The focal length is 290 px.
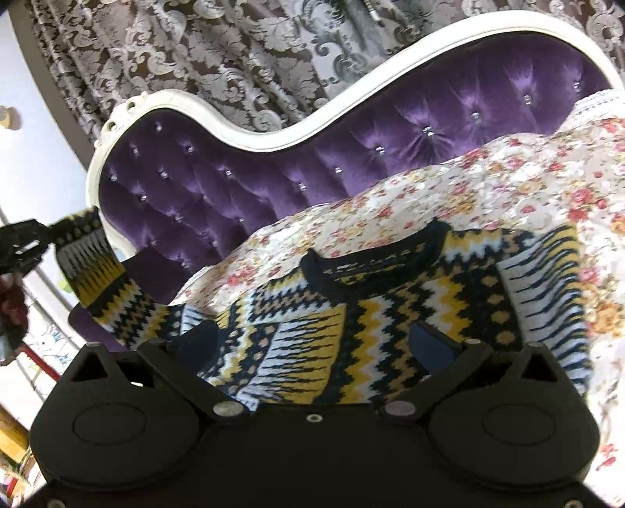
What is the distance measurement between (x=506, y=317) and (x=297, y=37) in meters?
0.51

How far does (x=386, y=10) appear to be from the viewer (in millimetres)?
286

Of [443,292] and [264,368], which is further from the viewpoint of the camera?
[264,368]

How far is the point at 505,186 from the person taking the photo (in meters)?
0.27

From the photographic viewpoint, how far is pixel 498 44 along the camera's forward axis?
0.28 m

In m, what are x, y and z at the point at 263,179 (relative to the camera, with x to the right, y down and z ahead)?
(-0.115, -0.167, 0.609)

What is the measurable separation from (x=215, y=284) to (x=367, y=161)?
36.1 cm

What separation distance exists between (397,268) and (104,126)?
0.87 meters

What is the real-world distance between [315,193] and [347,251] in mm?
244

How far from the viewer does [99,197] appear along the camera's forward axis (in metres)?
0.63

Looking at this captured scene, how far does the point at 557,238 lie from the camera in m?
0.15

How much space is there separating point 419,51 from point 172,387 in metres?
0.50

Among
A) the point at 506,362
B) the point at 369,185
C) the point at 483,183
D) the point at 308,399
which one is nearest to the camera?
the point at 506,362

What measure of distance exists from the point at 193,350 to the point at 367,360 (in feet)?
0.45

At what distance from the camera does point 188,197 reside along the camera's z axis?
0.66 metres

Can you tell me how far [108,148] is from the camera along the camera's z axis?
629 mm

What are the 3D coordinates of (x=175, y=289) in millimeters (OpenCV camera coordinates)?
(-361, 84, 686)

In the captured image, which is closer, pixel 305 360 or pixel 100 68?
pixel 305 360

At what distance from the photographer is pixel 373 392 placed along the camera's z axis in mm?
175

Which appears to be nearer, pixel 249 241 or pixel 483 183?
pixel 483 183

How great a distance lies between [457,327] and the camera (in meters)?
0.18

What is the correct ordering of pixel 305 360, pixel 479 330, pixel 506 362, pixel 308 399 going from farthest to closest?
pixel 305 360 → pixel 308 399 → pixel 479 330 → pixel 506 362

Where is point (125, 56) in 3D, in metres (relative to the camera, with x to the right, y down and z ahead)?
(-0.520, -0.544, 0.521)
